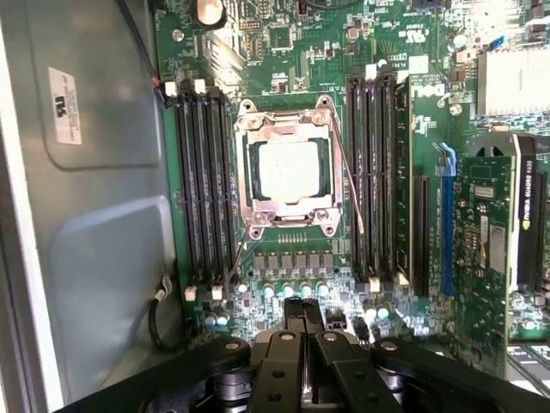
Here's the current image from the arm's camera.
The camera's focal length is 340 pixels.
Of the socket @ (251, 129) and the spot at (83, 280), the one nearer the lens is the spot at (83, 280).
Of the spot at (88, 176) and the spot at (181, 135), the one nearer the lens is the spot at (88, 176).
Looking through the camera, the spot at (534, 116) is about 23.9cm away.
